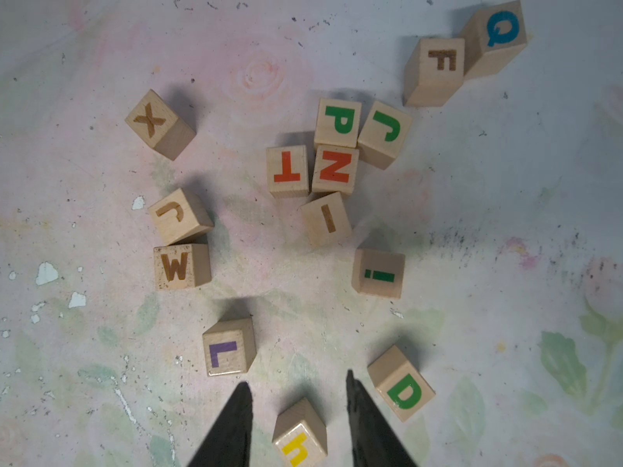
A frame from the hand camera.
which nearer the surface at [594, 364] vs the yellow-lettered cube seen at [300, 434] = The yellow-lettered cube seen at [300, 434].
Distance (the surface at [594, 364], the yellow-lettered cube seen at [300, 434]) = 9 inches.
line length the surface at [31, 45] to the surface at [213, 98] = 7 inches.
the surface at [31, 45] depth estimate = 9 inches.
